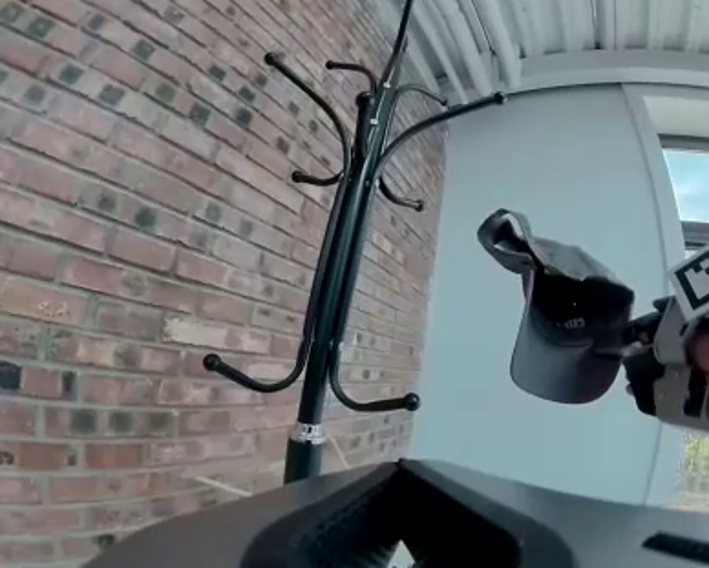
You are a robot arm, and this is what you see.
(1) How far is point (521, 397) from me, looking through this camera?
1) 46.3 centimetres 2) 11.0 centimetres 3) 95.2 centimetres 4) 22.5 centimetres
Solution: 3) 95.2 centimetres
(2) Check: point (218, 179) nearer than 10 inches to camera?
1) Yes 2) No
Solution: 2) No
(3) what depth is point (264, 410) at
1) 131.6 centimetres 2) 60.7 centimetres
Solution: 2) 60.7 centimetres
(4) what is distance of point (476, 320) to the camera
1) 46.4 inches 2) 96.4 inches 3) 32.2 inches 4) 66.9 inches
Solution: 1) 46.4 inches
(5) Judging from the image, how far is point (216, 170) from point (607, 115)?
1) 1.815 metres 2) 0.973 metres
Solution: 1) 1.815 metres
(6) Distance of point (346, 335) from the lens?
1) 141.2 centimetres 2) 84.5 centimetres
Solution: 2) 84.5 centimetres
